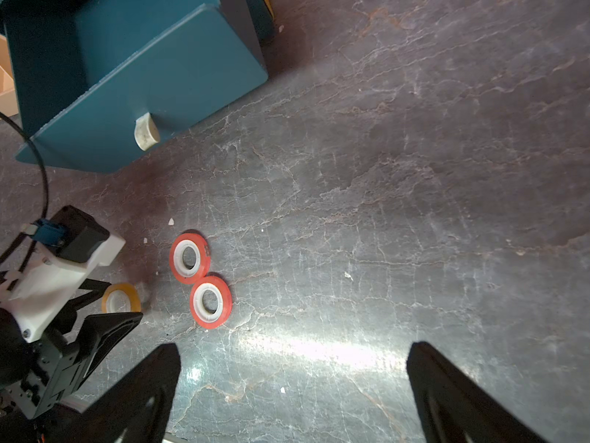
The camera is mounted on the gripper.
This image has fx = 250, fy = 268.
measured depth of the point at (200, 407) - 281mm
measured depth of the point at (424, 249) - 210mm
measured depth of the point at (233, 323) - 270mm
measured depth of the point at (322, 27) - 246mm
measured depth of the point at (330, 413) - 232mm
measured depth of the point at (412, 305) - 212mm
